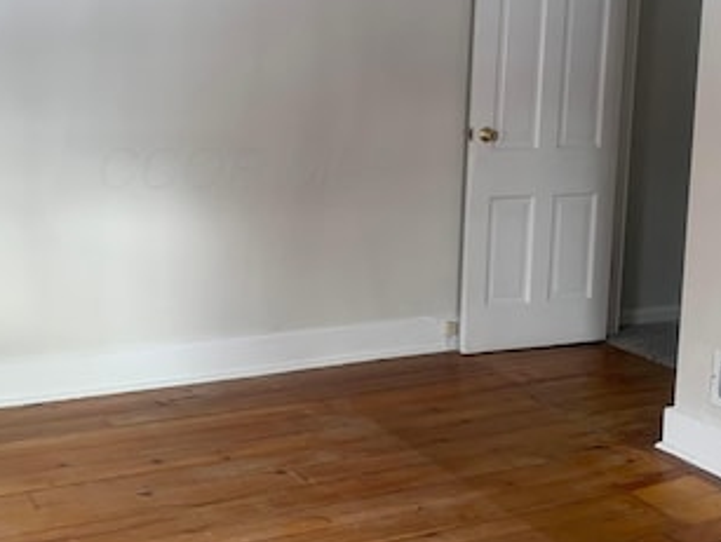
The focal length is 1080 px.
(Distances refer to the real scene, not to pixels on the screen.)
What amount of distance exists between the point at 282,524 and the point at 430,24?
2.37m

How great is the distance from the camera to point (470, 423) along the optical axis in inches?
166

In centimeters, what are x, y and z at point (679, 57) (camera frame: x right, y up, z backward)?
(161, 109, -556)

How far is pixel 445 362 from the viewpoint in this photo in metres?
4.90

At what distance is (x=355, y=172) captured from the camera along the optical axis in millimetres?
4667

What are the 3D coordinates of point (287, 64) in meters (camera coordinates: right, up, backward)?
(-0.30, 0.86, -4.40)

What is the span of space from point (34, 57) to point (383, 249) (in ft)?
5.79

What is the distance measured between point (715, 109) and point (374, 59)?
1.45 meters

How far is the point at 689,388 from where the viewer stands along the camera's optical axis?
4.00 m

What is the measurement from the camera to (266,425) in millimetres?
4064

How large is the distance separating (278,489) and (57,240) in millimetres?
1311

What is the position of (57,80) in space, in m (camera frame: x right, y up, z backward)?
(-1.14, 0.71, -3.92)

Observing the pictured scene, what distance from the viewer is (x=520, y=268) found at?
5062mm

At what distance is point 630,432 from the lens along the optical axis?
4.21 m

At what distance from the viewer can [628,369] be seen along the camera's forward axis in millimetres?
4946

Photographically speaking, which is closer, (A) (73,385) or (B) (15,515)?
(B) (15,515)

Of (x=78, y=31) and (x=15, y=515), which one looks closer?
(x=15, y=515)

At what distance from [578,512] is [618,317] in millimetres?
2204

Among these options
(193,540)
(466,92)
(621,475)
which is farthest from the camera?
(466,92)

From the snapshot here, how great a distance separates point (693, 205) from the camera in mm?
3890

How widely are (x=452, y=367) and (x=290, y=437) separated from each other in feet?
3.62

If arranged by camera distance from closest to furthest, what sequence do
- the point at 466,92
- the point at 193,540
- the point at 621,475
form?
the point at 193,540 < the point at 621,475 < the point at 466,92

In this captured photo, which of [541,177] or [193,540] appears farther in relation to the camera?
[541,177]
